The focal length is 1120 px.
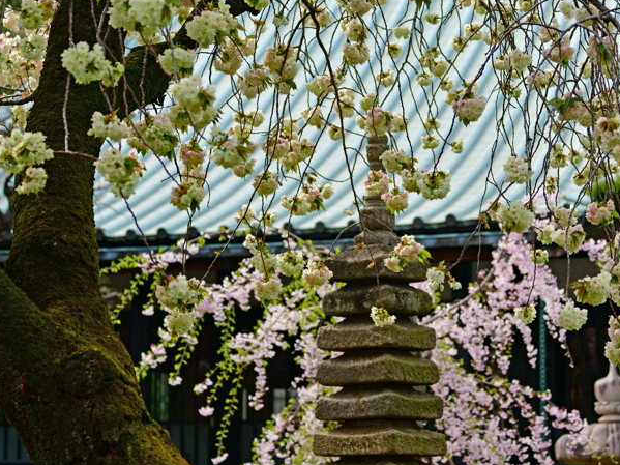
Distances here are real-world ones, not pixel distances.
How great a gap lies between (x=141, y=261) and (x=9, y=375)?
19.0ft

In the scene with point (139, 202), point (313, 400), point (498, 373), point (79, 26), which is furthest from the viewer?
point (139, 202)

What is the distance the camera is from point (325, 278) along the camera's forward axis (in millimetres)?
4307

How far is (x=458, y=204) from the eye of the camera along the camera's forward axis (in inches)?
361

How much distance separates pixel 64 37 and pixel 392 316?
1.78 m

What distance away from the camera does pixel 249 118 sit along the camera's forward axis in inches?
167

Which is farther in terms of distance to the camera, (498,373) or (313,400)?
(498,373)

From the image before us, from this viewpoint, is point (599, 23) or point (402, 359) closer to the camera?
point (599, 23)

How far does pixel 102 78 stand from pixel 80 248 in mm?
917

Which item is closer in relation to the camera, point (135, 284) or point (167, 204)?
point (135, 284)

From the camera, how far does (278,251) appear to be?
914 centimetres

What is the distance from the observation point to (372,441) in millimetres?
4422

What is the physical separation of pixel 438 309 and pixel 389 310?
117 inches

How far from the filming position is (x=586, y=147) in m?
3.50

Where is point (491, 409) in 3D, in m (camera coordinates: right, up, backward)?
(1.32, -1.29, -8.15)

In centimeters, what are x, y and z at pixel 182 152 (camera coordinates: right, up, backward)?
(-34, 22, -304)

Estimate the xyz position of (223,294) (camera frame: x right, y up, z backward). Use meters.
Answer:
(-0.62, -0.44, -8.08)

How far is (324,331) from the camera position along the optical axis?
470 cm

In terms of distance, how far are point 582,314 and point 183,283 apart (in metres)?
1.25

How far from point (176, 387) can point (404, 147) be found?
150 inches

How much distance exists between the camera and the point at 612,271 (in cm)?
315

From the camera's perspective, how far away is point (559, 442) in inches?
310

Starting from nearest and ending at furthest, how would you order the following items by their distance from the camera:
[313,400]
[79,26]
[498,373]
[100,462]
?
1. [100,462]
2. [79,26]
3. [313,400]
4. [498,373]
